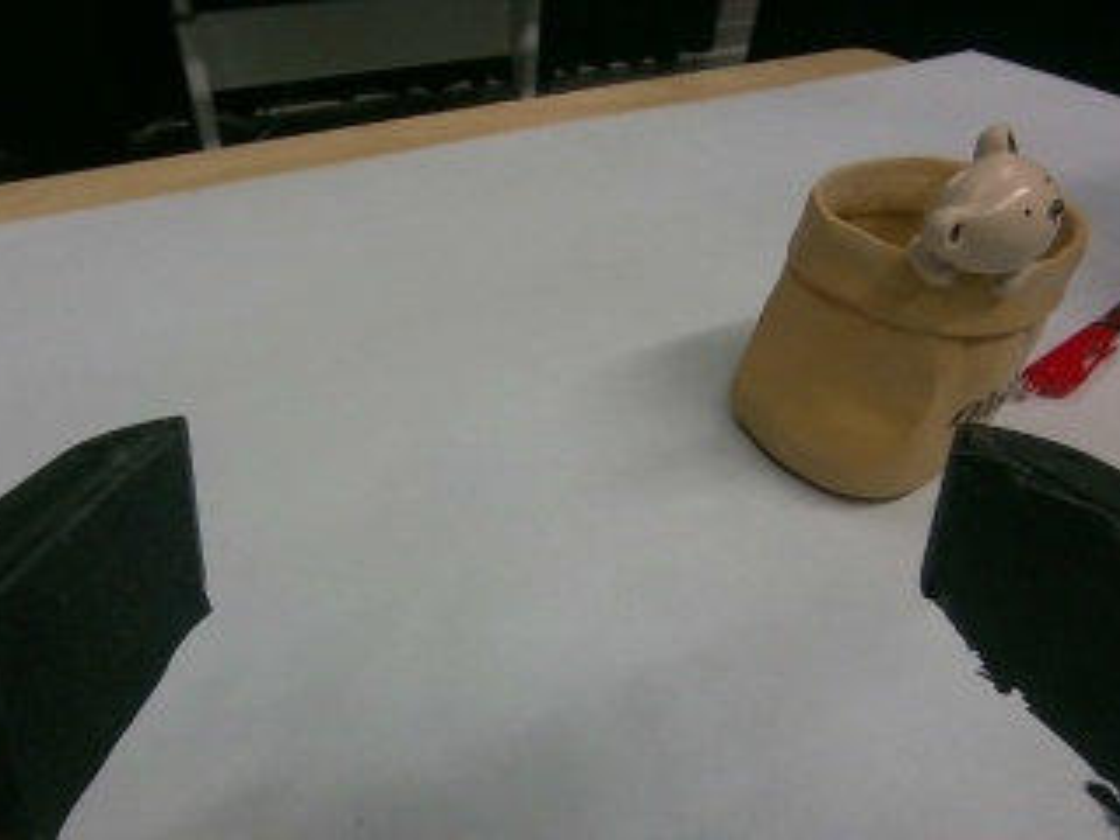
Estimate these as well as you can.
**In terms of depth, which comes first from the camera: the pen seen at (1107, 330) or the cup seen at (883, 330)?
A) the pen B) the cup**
B)

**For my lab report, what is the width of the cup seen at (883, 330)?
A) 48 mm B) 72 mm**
B)

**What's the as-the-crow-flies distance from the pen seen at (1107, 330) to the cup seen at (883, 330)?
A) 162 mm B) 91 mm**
A)

